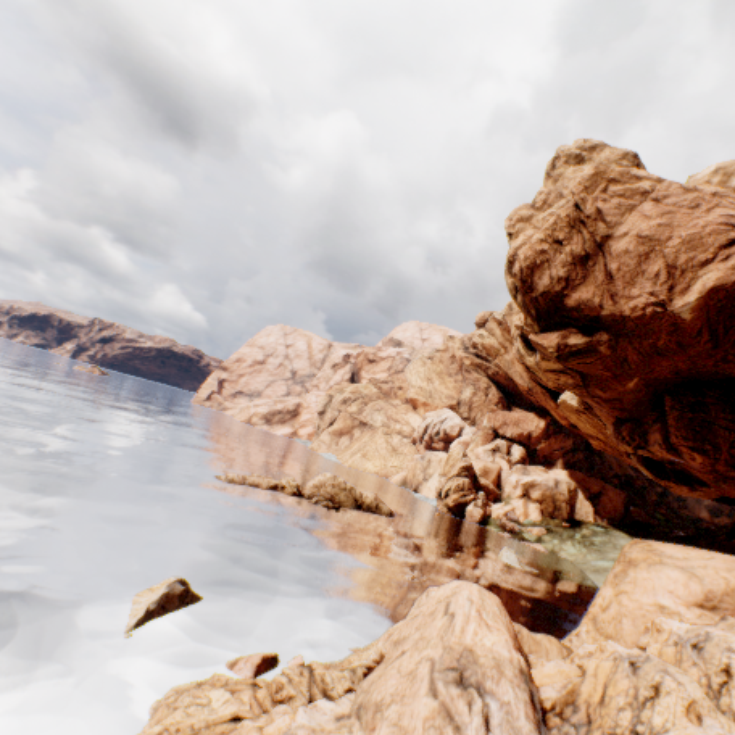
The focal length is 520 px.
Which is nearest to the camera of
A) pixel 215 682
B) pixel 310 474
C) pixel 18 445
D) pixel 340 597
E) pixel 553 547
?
pixel 215 682

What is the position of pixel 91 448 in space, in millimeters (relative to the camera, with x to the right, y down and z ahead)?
(-22365, 6757, 44755)

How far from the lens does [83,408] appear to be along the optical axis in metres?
67.7

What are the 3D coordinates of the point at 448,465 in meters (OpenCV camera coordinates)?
(10.95, 12.87, 66.69)

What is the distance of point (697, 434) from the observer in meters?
37.0

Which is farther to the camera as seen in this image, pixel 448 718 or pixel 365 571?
pixel 365 571

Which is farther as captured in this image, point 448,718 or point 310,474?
point 310,474

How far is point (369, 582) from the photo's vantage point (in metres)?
28.9

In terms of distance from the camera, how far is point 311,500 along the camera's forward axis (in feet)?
154

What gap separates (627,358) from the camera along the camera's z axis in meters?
36.8

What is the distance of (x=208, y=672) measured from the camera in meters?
16.3

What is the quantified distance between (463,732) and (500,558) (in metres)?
40.0

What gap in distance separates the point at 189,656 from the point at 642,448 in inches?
1509

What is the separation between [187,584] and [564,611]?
25170 millimetres

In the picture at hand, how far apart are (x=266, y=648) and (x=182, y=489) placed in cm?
2270

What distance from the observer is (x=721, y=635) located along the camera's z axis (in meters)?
8.22

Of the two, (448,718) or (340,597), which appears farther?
(340,597)

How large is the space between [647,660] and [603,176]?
122 ft

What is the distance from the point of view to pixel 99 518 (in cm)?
2807

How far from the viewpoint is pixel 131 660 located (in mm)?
15968

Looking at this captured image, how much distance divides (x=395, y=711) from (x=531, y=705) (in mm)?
2305

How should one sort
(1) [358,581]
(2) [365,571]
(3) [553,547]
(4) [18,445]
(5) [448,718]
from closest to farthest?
(5) [448,718] → (1) [358,581] → (2) [365,571] → (4) [18,445] → (3) [553,547]

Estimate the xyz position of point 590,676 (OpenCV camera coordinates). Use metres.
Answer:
(4.07, 5.61, 8.91)
